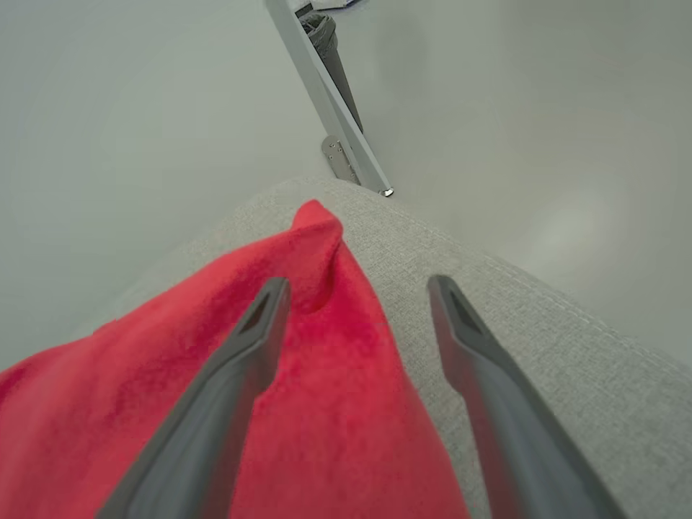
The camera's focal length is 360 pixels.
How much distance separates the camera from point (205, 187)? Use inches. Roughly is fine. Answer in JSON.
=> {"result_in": 21}
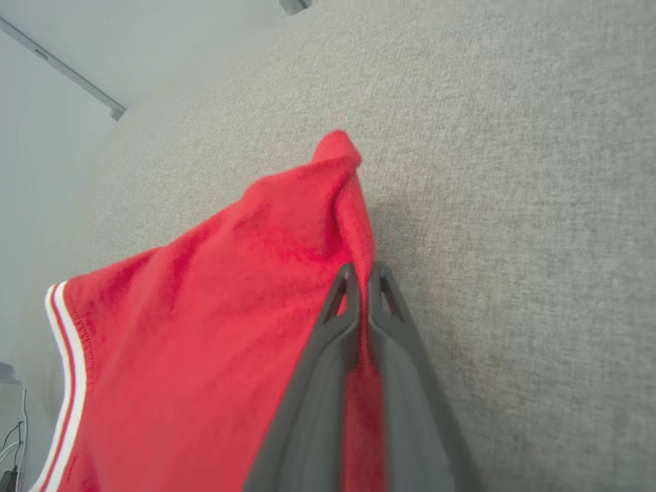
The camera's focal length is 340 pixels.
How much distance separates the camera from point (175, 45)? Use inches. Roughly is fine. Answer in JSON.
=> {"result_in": 32}
